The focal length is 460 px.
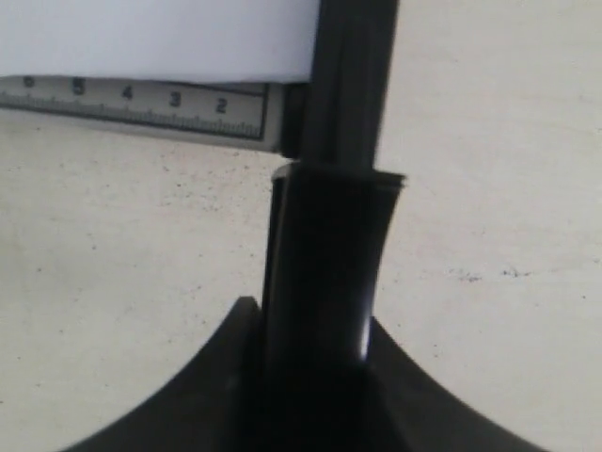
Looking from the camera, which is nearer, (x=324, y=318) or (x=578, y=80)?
(x=324, y=318)

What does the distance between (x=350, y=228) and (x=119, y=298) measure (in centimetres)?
10.1

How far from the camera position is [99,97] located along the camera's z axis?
0.103 metres

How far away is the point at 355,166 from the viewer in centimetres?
7.7

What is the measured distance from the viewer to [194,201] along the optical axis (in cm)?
14.7

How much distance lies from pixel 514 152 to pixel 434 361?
7.6 cm

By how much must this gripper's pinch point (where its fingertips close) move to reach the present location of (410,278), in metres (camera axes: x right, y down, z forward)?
(0.038, -0.007, 0.037)

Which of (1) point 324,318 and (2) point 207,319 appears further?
(2) point 207,319

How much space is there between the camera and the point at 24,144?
140 mm

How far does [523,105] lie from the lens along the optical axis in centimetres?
15.1

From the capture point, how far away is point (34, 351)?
15.0 cm

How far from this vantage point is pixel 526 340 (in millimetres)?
164

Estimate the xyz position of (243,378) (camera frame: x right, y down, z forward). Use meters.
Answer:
(-0.010, 0.029, 0.079)

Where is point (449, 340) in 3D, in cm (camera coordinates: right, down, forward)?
(5.2, 4.7, 16.1)

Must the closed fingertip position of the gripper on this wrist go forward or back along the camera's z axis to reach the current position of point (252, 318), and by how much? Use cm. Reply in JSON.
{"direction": "back", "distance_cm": 1.9}

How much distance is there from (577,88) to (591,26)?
0.019m

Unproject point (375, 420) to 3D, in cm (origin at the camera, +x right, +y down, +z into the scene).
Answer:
(1.1, 3.1, 6.8)

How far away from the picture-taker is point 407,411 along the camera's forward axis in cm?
6.9

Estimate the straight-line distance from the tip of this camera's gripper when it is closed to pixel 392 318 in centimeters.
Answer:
5.1

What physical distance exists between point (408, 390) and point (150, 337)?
10.3cm

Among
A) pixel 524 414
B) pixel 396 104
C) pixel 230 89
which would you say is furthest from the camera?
pixel 524 414

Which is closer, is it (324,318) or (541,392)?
(324,318)

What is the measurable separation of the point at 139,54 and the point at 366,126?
52 millimetres

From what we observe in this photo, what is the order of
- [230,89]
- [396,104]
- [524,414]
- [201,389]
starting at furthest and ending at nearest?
1. [524,414]
2. [396,104]
3. [230,89]
4. [201,389]

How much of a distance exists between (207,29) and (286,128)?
26 mm

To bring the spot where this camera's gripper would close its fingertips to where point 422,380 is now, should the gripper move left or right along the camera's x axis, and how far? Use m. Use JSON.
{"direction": "right", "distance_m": 0.021}

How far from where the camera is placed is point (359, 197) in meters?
0.077
